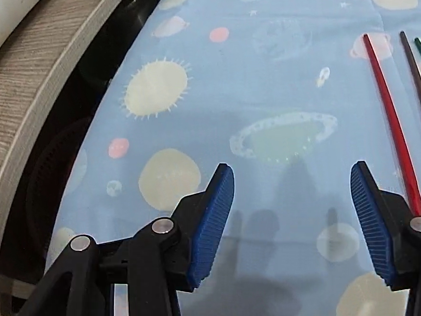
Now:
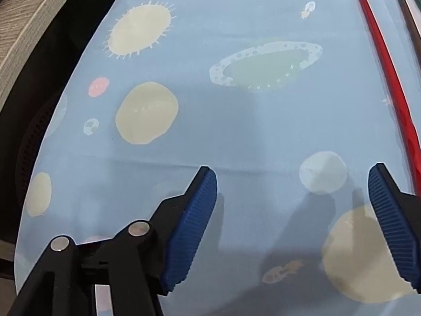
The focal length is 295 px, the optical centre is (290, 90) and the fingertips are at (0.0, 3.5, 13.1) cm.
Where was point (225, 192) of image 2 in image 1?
[245, 258]
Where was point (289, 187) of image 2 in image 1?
[307, 255]
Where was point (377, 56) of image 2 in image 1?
[388, 127]
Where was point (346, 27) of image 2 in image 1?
[359, 96]
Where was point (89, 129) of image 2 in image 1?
[112, 191]
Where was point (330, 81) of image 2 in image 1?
[345, 154]
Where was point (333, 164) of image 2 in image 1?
[347, 235]
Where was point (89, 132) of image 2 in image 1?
[112, 193]
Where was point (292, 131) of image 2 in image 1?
[309, 204]
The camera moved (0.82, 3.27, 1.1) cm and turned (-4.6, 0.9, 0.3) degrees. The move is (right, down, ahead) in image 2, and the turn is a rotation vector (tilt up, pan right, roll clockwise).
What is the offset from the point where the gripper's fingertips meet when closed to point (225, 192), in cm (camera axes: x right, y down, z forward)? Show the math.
Match in image 1: (245, 258)
Lens distortion: too large to triangulate
Depth ≈ 14.7 cm
Right of the camera ≈ -3.5 cm
Down from the camera ≈ 5.4 cm
From the fingertips = (right, down, depth) - fingertips = (-3.5, 5.4, 14.7) - (0.0, 3.5, 13.1) = (-3.5, 1.9, 1.6) cm
Is that point where the fingertips would close? no
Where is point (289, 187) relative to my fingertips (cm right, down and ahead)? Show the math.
Match in image 1: (307, 255)
Lens distortion: too large to triangulate
Depth ≈ 14.7 cm
Right of the camera ≈ -0.1 cm
Down from the camera ≈ 5.0 cm
From the fingertips = (right, down, depth) - fingertips = (-0.1, 5.0, 14.7) - (0.0, 3.5, 13.1) = (-0.1, 1.5, 1.6) cm
Is that point where the fingertips would close? no
